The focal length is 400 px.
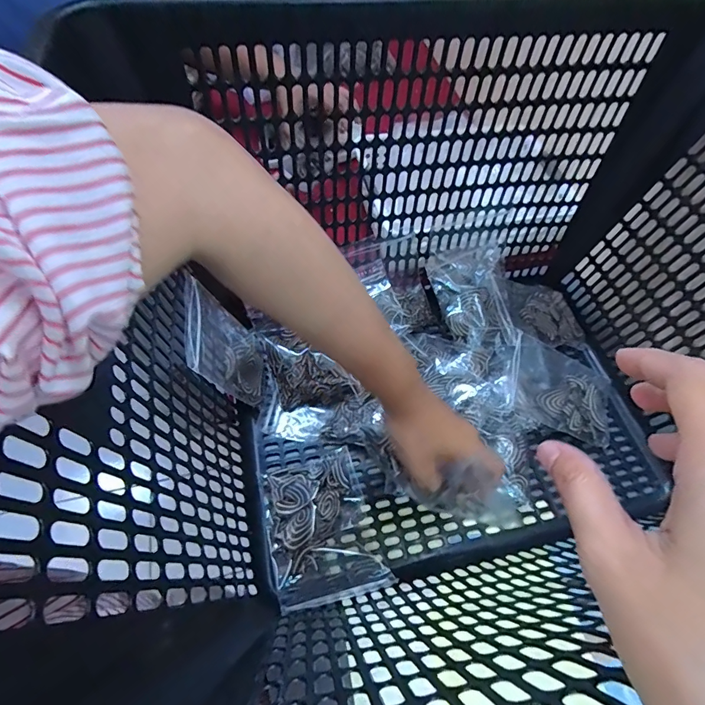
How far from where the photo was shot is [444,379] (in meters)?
0.448

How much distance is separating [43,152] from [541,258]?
558 millimetres

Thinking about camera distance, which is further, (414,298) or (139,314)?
(414,298)

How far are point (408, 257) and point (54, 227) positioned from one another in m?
0.421

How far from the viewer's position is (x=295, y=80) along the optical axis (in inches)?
12.58

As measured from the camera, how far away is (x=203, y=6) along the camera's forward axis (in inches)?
10.75

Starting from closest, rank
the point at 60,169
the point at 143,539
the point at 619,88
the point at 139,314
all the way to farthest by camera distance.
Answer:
1. the point at 60,169
2. the point at 143,539
3. the point at 139,314
4. the point at 619,88

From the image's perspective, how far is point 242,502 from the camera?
377mm

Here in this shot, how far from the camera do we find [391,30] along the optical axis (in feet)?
1.005

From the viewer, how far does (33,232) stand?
104 millimetres

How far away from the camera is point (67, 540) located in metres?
0.155

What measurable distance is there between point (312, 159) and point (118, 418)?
28.2cm

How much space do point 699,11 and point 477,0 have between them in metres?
0.201

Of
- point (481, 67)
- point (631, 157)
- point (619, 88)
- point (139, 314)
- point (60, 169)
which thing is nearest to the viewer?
point (60, 169)

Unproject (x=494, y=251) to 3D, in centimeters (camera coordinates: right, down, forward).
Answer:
(18.1, -12.8, 51.5)

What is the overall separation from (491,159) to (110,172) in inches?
15.71

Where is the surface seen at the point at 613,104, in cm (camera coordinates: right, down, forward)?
(25.7, -24.4, 39.8)

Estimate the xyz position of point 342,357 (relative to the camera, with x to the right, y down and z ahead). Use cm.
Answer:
(-0.6, 0.3, 24.6)

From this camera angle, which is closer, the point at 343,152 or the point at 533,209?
the point at 343,152

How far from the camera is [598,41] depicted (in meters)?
0.348

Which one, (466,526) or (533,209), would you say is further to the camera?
(533,209)

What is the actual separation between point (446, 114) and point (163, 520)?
0.395 metres

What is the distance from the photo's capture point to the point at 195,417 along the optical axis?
1.083ft
